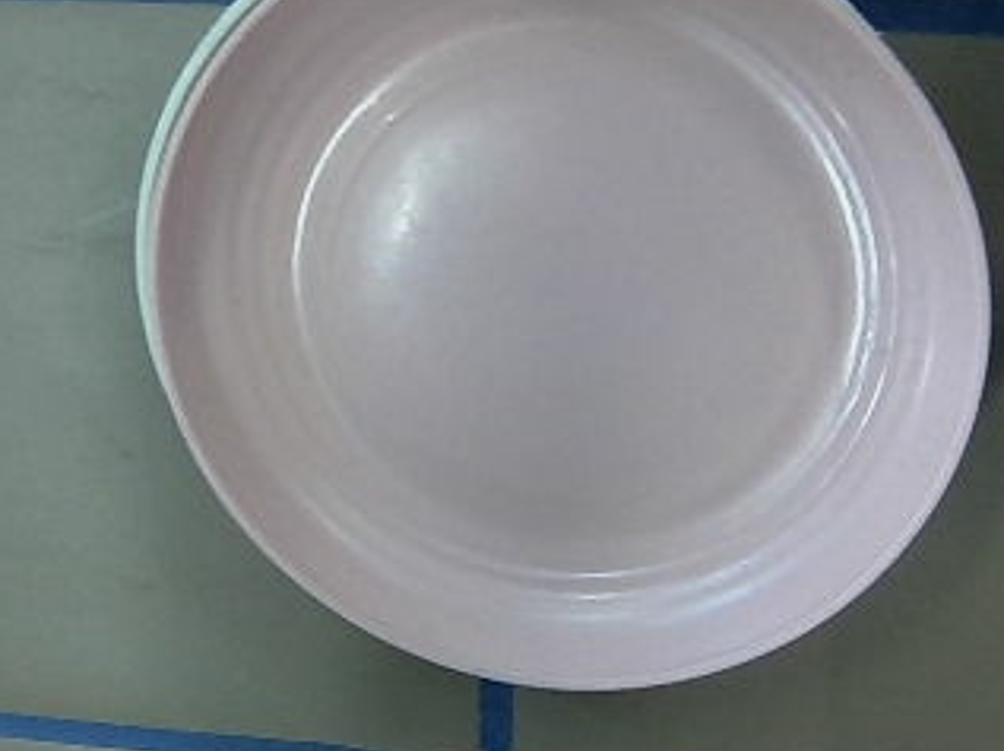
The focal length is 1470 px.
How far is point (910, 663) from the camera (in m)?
0.42
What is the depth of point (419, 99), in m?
0.36
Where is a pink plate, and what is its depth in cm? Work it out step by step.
Position in the image: (562, 274)
Opposite edges: (228, 507), (897, 61)
Size in the image = √((897 − 228)² + (507 − 61)²) = 804 px
Physical size ≈ 20.1 cm
Depth = focal length × physical size ÷ size in the image = 1470 × 20.1 ÷ 804 = 36.8 cm
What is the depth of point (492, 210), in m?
0.37
